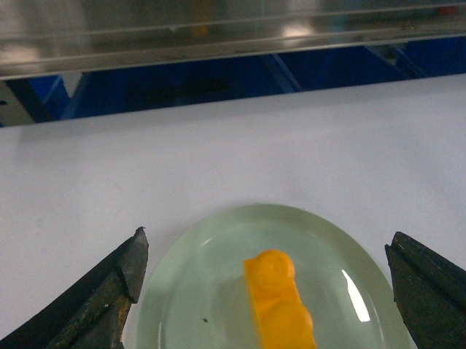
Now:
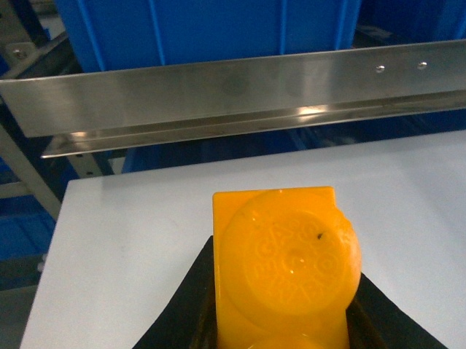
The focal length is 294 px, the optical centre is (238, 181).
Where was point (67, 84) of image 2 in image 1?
out of view
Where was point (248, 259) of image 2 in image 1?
moved
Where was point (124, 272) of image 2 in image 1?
[40, 254]
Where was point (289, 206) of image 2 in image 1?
moved
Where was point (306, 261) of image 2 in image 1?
moved
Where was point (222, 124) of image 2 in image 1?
[182, 45]
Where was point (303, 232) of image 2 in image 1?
moved
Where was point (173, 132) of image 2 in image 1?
[110, 54]
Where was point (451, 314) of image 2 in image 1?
out of view
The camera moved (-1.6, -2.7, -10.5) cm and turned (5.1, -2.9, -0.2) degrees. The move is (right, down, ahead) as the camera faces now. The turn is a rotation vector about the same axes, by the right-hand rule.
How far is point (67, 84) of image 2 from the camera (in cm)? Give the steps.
In image 1: out of view, so can't triangulate
Depth ≈ 31.5 cm
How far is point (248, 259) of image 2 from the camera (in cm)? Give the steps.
In image 1: it moved, so can't triangulate
Depth ≈ 6.4 cm
